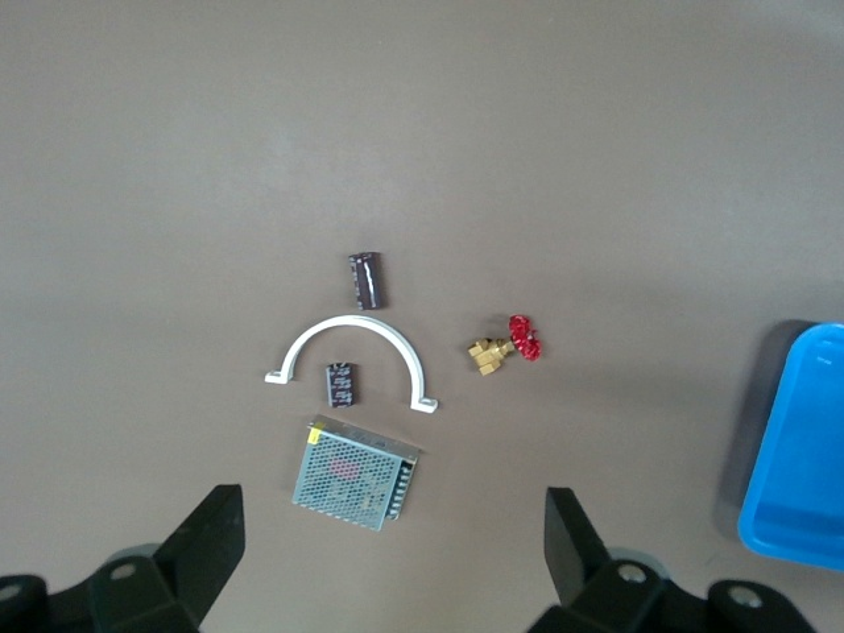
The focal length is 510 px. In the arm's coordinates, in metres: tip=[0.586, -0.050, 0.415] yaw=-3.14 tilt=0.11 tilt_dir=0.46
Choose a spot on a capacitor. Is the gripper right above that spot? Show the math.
Capacitor: at (367, 280)
Going straight down, the gripper lands at: (453, 326)
Offset right in the image ≈ -0.093 m
Offset up in the image ≈ 0.054 m
Image right, in the arm's axes = (cos(yaw), sin(yaw)) = (cos(-3.14), sin(-3.14)) = (-1.000, -0.002)
Image up, in the arm's axes = (-sin(yaw), cos(yaw)) = (0.002, -1.000)
Move = offset right × image right + offset up × image up = -0.093 × (-1.000, -0.002) + 0.054 × (0.002, -1.000) = (0.093, -0.054) m
Target = tip + move = (0.586, -0.050) + (0.093, -0.054) = (0.679, -0.104) m
Length of the move = √(0.093² + (-0.054)²) = 0.108 m
Lined up (within 0.02 m)? 0.108 ≥ 0.02, so no
